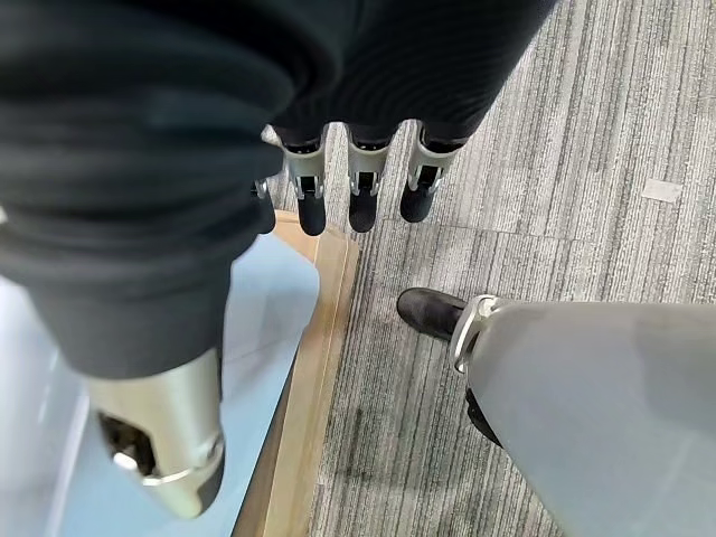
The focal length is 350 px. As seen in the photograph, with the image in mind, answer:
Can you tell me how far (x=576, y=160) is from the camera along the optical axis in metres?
0.537

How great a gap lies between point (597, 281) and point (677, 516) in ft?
1.706

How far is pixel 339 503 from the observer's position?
57.0cm

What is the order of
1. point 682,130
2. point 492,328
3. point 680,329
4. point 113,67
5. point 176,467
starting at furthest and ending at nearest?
point 682,130 > point 492,328 > point 680,329 > point 176,467 > point 113,67

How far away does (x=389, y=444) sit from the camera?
0.558 m

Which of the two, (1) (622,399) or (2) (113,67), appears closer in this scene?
(2) (113,67)

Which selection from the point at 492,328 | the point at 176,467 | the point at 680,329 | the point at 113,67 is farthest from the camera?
the point at 492,328

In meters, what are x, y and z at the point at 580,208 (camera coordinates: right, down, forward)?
(0.362, -0.117, 0.537)

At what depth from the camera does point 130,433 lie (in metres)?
0.065

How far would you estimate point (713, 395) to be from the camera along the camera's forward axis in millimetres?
106

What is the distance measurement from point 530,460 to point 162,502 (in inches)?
6.30

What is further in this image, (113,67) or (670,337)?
(670,337)

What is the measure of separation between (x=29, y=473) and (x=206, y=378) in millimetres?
73

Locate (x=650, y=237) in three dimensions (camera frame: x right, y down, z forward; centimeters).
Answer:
(46.3, -7.2, 52.9)

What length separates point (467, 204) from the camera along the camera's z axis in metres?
0.548

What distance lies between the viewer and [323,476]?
0.570m

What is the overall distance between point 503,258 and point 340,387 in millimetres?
324

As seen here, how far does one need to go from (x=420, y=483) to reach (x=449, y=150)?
1.847 ft

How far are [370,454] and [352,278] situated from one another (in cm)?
28.2

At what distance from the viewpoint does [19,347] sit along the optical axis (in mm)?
90

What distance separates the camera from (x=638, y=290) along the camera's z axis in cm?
53.1

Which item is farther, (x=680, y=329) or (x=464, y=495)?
(x=464, y=495)

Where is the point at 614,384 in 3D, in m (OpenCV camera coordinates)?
(0.104, 0.038, 0.135)
